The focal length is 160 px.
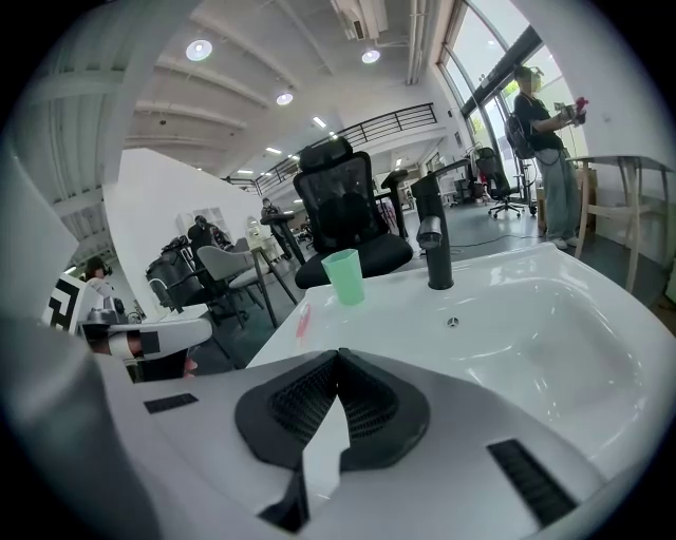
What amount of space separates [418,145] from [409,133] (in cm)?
47.6

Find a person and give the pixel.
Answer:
[544,138]

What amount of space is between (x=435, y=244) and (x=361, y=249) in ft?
2.102

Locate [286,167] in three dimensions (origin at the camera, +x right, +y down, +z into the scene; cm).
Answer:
(-192.6, -382.1, 511.3)

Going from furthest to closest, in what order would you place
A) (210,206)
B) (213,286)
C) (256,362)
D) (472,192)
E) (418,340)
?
(472,192), (210,206), (213,286), (256,362), (418,340)

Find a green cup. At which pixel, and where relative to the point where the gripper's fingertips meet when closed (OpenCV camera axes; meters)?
(343, 275), offset (0.015, -0.045, 0.161)

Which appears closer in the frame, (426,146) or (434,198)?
(434,198)

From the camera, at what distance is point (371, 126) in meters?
3.997

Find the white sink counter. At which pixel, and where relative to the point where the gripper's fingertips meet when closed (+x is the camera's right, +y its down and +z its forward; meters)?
(380,317), offset (0.071, 0.019, 0.130)

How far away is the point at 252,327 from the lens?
1.266 m

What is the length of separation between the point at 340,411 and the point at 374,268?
1.566 ft

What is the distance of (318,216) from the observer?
969 millimetres

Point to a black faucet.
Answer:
(434,248)

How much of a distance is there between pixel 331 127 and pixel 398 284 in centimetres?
658.1

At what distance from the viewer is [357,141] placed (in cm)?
437.4

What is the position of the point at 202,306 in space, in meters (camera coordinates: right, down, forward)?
(-0.745, 0.192, 0.704)

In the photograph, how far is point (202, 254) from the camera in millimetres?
936

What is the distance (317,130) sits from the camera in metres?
4.515

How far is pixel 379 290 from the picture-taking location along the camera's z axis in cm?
30.0

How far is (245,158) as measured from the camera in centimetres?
448.2
